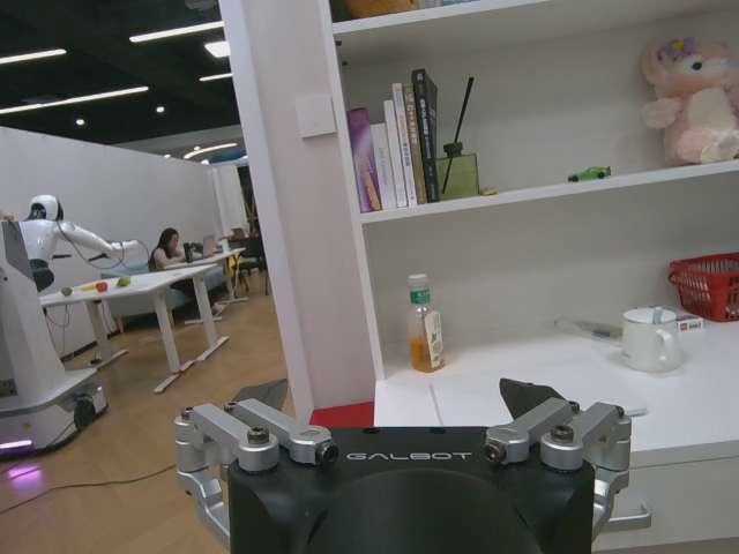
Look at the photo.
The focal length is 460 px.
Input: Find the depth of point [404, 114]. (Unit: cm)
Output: Roughly 89.3 cm.
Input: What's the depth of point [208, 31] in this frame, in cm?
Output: Roughly 564.7 cm.
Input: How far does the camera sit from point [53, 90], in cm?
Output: Roughly 555.7 cm.
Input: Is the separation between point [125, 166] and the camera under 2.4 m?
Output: No.
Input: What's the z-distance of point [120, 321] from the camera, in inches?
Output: Roughly 203.7 in.
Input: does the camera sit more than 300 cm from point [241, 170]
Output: Yes.
